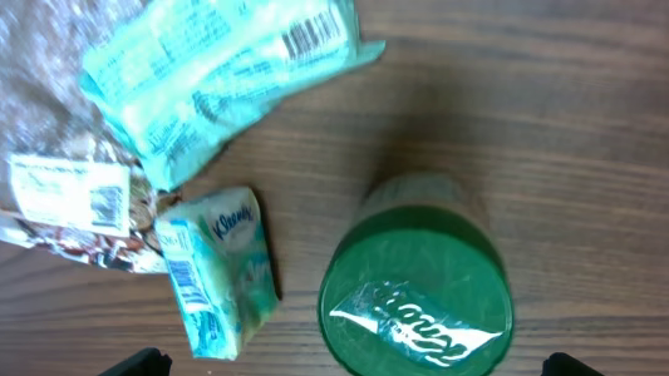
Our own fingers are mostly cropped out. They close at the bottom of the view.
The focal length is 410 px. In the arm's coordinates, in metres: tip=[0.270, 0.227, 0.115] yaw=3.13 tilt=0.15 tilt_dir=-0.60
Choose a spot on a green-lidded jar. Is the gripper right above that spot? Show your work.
Green-lidded jar: at (417, 312)
Where the gripper would land: (379, 296)
Gap right in the picture ≈ 0.012 m
Gap up in the picture ≈ -0.004 m
Picture right, in the arm's axes = (cos(yaw), sin(yaw)) = (cos(3.13), sin(3.13)) = (-1.000, 0.012)
Picture up, in the arm's axes = (-sin(yaw), cos(yaw)) = (-0.012, -1.000)
Move = gap right × picture right + gap up × picture up = 0.012 × (-1.000, 0.012) + (-0.004) × (-0.012, -1.000) = (-0.012, 0.004) m
New position = tip + move = (0.270, 0.227) + (-0.012, 0.004) = (0.258, 0.231) m
Length of the move = √((-0.012)² + 0.004²) = 0.013 m
Lined up (within 0.02 m)? 0.013 < 0.02, so yes
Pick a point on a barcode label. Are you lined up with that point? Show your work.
Barcode label: at (316, 31)
Where the gripper would land: (379, 296)
Gap right in the picture ≈ -0.034 m
Gap up in the picture ≈ 0.083 m
Picture right, in the arm's axes = (cos(yaw), sin(yaw)) = (cos(3.13), sin(3.13)) = (-1.000, 0.012)
Picture up, in the arm's axes = (-sin(yaw), cos(yaw)) = (-0.012, -1.000)
Move = gap right × picture right + gap up × picture up = -0.034 × (-1.000, 0.012) + 0.083 × (-0.012, -1.000) = (0.033, -0.083) m
New position = tip + move = (0.270, 0.227) + (0.033, -0.083) = (0.303, 0.144) m
Length of the move = √(0.033² + (-0.083)²) = 0.089 m
Lined up (within 0.02 m)? 0.089 ≥ 0.02, so no
